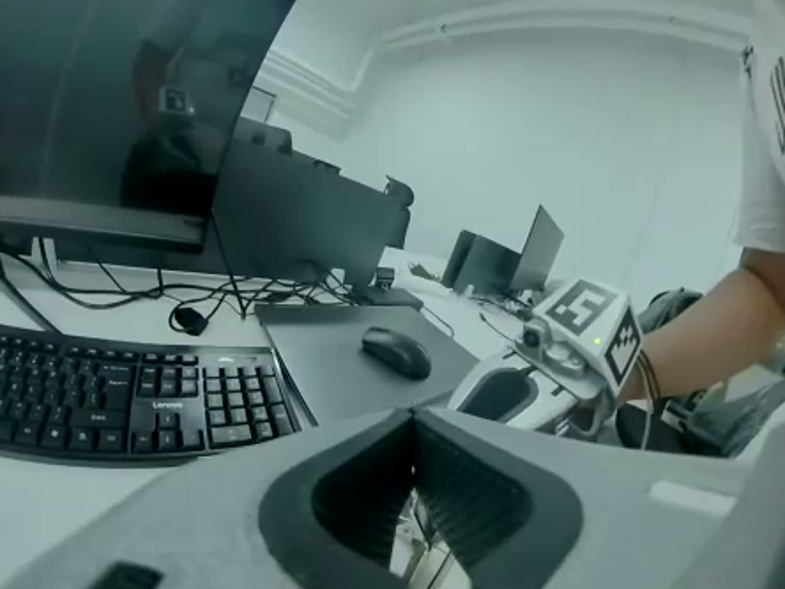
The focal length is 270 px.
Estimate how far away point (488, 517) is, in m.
0.06
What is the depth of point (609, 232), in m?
1.47
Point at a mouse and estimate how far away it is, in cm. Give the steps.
Position in the image: (384, 344)
Edges: (366, 331), (430, 371)
Size in pixels = √((430 − 366)² + (371 − 331)²) = 75 px
Actual size ≈ 11.5 cm
Distance = focal length × actual size / size in pixels = 270 × 11.5 / 75 = 41.4 cm
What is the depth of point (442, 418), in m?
0.10
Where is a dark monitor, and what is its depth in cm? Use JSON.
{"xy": [545, 237], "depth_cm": 117.7}
